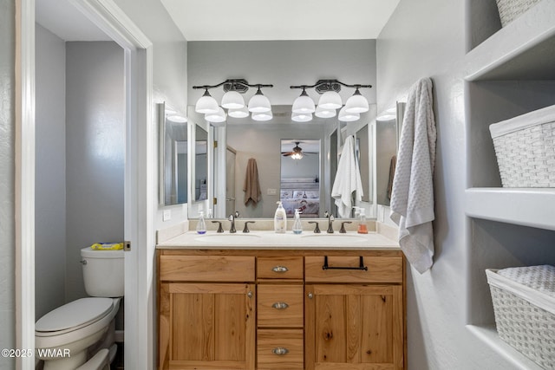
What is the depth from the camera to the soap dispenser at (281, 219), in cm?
225.2
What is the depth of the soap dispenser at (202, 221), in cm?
223.4
